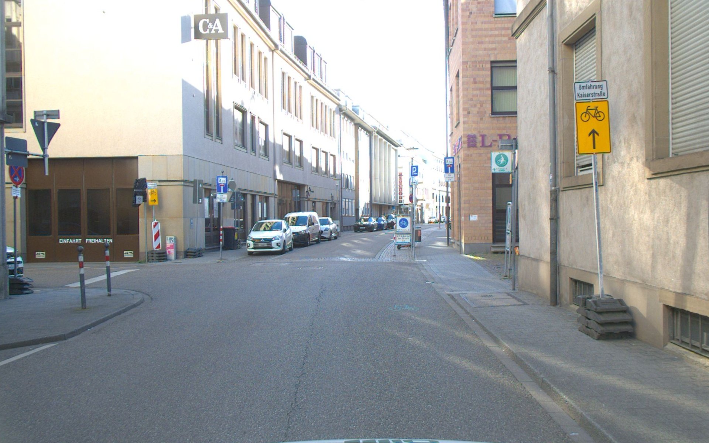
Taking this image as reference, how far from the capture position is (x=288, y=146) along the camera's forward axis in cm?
4290

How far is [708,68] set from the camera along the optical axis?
5880mm

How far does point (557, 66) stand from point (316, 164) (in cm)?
4214

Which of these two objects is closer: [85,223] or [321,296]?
[321,296]

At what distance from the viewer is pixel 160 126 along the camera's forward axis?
24042 mm

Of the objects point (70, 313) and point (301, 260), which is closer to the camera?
point (70, 313)

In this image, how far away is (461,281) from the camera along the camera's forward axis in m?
14.3

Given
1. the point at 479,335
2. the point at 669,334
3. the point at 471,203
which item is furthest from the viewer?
the point at 471,203

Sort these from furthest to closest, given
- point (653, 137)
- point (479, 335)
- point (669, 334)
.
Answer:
point (479, 335)
point (653, 137)
point (669, 334)

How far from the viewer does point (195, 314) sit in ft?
32.3

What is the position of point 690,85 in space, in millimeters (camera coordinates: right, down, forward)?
(3466, -1322, 6253)

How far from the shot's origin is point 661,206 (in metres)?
6.53

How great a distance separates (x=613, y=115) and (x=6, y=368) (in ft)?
24.9

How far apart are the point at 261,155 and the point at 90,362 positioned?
2967 cm

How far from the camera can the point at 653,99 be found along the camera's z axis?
6.75 m

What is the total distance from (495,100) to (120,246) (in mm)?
16355

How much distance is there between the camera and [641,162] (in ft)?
22.8

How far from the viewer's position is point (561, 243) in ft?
32.2

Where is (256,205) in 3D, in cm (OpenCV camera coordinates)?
(-609, -68, 3490)

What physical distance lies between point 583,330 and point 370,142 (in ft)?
224

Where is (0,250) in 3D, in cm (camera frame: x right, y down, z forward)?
(-742, 63, 1230)

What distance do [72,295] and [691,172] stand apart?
12157 millimetres

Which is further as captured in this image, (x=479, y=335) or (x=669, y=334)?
(x=479, y=335)
